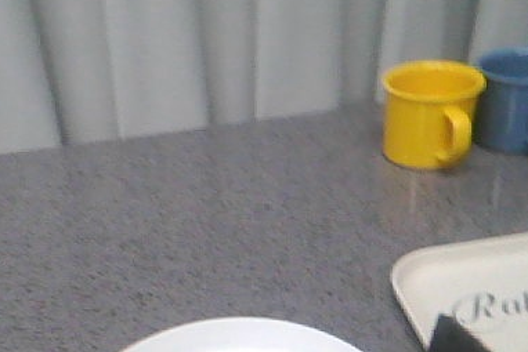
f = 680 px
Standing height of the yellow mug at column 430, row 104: 65 millimeters
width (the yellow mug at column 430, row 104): 66 millimeters
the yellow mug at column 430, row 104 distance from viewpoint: 520 millimeters
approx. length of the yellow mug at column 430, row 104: 92 millimeters
